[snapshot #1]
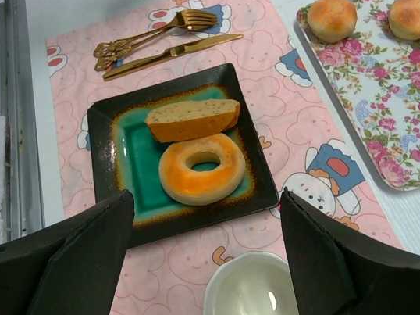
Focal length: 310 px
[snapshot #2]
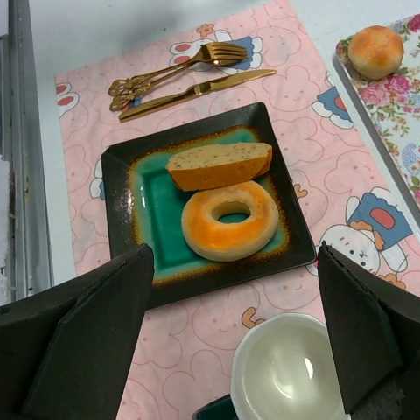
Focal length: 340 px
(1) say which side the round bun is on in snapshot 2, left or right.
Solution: Right.
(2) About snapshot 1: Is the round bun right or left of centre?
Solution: Right.
